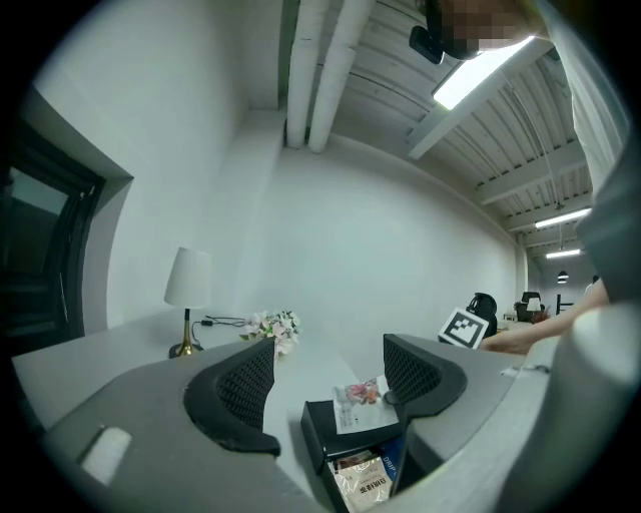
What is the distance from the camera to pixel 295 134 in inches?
44.45

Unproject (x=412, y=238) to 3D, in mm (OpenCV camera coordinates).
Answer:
(915, -183, 1393)

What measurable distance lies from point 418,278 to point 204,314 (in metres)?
1.797

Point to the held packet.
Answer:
(360, 401)

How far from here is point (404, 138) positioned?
138.3 cm

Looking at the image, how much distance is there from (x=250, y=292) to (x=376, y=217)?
4.120ft

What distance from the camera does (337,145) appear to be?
1.342 meters

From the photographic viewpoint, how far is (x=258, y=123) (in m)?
1.004

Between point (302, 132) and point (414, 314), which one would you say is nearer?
point (302, 132)

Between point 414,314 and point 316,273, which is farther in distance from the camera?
point 414,314

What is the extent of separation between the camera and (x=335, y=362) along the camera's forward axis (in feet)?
1.861

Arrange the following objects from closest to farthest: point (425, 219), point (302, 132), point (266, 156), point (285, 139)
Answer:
1. point (266, 156)
2. point (302, 132)
3. point (285, 139)
4. point (425, 219)

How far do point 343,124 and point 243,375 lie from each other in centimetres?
187.0

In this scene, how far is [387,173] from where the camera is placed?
1.412 meters

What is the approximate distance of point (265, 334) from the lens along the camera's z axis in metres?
0.441

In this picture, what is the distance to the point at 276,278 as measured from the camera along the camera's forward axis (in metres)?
1.140

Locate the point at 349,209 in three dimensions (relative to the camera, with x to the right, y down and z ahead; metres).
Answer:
(0.242, -0.420, 1.297)

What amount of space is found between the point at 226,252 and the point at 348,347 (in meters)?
1.204

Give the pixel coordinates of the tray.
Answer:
(324, 433)
